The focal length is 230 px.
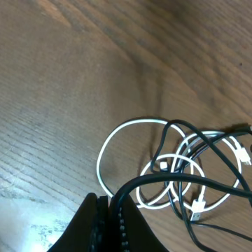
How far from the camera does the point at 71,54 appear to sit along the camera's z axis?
0.782 feet

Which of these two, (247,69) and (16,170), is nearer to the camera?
(16,170)

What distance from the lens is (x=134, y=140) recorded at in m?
0.26

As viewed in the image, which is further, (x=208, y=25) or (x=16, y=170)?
(x=208, y=25)

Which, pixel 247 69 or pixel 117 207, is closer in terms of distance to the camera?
pixel 117 207

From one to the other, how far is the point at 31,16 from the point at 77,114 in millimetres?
112

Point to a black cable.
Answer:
[164,178]

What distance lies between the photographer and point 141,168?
26.2cm

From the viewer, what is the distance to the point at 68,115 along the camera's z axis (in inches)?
9.55

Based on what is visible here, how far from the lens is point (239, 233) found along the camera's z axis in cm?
29.1

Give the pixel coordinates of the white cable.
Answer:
(144,119)

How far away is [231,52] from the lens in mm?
271

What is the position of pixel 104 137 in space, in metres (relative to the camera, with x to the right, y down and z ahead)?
(-0.024, 0.013, 0.251)

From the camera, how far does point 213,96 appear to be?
0.27 m

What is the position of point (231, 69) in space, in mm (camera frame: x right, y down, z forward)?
(122, -65, 272)

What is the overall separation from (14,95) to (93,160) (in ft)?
0.36

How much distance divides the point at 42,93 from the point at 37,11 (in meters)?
0.09

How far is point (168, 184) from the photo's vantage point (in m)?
0.27

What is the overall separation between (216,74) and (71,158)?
19.1 cm
